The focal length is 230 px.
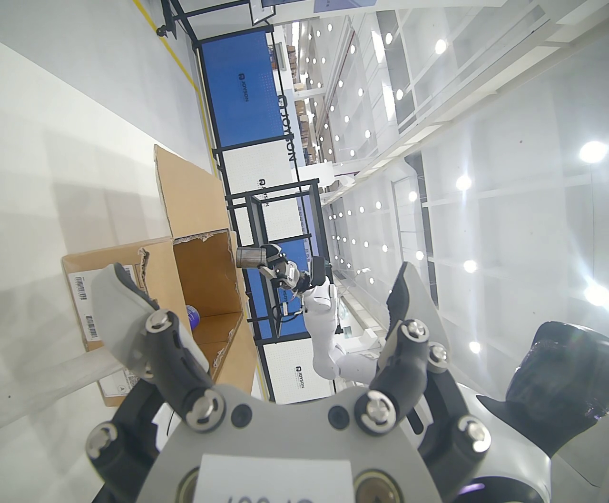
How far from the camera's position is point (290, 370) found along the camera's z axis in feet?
11.612

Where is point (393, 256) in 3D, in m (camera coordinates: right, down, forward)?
(2.744, 0.018, 6.043)

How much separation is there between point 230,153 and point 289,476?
3.672 m

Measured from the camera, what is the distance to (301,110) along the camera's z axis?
19.845ft

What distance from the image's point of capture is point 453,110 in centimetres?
379.4

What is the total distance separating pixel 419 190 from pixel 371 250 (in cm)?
220.9

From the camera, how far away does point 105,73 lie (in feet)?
4.120

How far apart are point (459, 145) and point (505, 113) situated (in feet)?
2.717

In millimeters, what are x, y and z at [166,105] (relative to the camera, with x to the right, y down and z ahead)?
(-1154, -1390, 2029)

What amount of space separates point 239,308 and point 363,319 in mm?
6416

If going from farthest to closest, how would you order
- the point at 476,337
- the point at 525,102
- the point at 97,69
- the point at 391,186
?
the point at 391,186 → the point at 476,337 → the point at 525,102 → the point at 97,69

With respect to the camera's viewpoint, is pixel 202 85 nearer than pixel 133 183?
No

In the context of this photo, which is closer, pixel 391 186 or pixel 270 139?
pixel 270 139

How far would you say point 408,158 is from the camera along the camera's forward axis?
5.129m

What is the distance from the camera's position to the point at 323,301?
0.651m

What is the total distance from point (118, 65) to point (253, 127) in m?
2.002

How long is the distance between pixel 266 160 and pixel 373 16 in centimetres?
374.8

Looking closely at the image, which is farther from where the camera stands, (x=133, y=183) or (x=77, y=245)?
(x=133, y=183)

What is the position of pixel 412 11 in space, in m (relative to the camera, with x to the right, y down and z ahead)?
(2.125, -4.255, 3.582)

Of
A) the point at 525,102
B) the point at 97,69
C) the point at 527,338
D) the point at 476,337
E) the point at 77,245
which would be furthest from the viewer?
the point at 476,337

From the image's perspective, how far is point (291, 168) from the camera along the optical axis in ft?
10.806

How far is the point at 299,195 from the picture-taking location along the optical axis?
4.739 ft

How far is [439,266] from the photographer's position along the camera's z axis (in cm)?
484.1
